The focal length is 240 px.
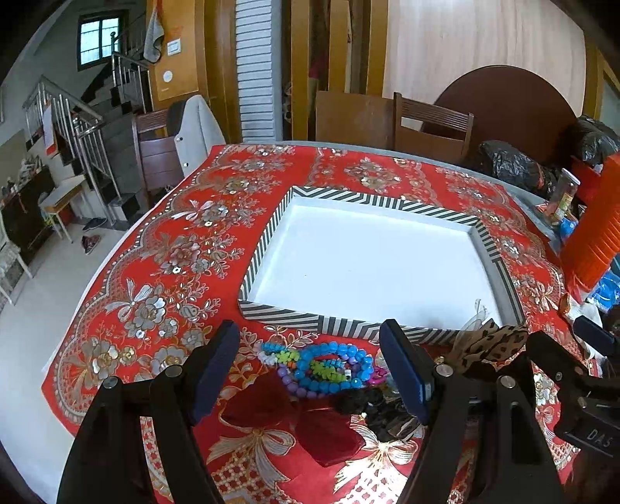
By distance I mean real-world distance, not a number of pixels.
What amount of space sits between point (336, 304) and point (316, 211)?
0.573 ft

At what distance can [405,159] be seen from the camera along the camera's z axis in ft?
1.842

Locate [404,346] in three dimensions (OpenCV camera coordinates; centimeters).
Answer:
(3.7, 3.3, 8.4)

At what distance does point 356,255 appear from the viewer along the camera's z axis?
311 millimetres

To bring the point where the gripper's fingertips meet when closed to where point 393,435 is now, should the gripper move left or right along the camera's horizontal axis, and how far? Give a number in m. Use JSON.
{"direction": "right", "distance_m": 0.065}

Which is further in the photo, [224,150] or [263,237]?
[224,150]

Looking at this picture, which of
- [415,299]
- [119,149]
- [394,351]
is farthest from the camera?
[119,149]

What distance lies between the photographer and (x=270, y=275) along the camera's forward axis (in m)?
0.283

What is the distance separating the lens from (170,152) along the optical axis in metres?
0.857

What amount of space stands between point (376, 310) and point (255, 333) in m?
0.132

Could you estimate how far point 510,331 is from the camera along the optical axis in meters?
0.137

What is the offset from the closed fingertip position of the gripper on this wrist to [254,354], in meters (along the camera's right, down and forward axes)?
(-0.054, 0.055, 0.082)

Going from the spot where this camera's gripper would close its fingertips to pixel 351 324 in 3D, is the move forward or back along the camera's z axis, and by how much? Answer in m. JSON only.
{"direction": "forward", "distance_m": 0.076}

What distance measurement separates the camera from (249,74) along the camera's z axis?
86.8cm

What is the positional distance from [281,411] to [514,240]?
507 mm

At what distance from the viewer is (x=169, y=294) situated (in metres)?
0.260

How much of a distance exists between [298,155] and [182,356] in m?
0.527

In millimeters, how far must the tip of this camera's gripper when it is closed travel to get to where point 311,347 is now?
82

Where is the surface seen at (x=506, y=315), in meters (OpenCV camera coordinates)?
(0.257, 0.071, 0.229)

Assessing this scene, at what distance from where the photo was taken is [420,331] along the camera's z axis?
0.646 ft

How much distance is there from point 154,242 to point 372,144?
0.981 metres

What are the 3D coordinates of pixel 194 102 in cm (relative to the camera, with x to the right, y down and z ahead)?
(-47.3, -64.5, 73.0)

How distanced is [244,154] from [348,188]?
12.55 inches

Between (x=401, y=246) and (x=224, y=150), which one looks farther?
(x=224, y=150)

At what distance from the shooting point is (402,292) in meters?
0.268

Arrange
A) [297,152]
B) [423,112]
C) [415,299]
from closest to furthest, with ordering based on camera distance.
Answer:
[415,299] → [297,152] → [423,112]

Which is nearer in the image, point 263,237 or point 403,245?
point 263,237
